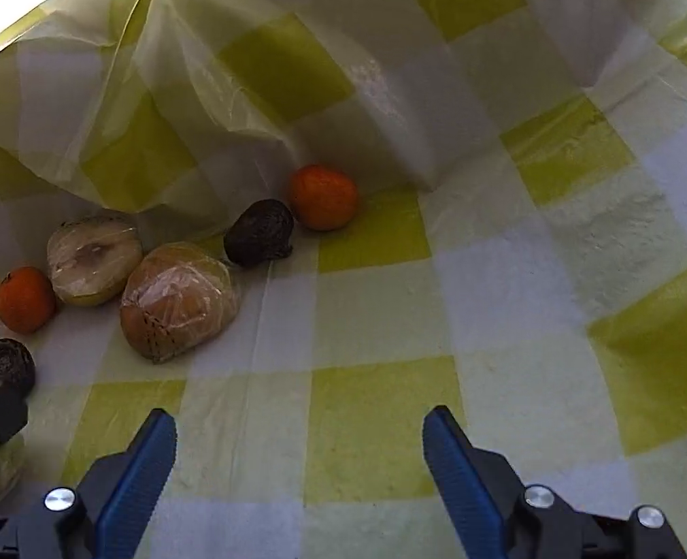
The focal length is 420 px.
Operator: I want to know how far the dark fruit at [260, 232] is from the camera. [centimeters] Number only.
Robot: 21.0
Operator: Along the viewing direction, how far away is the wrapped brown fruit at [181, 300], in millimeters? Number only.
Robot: 176
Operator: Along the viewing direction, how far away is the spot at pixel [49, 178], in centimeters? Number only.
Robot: 18.8
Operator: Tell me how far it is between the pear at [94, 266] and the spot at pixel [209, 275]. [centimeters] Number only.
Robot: 8.7
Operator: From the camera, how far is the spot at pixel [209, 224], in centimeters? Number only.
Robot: 24.5
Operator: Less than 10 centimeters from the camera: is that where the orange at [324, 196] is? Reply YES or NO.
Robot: NO
